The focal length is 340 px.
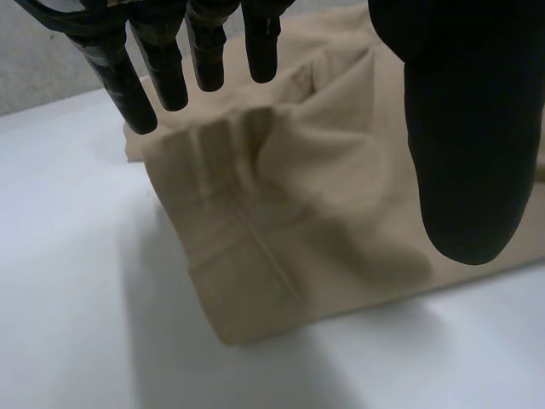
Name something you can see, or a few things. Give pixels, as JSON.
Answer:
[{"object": "cloth", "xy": [281, 213]}]

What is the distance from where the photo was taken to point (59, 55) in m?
0.594

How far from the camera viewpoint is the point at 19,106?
0.601 metres

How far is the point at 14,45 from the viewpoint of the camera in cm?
56.2

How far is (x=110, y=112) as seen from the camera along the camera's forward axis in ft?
1.803

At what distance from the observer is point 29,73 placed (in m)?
0.587
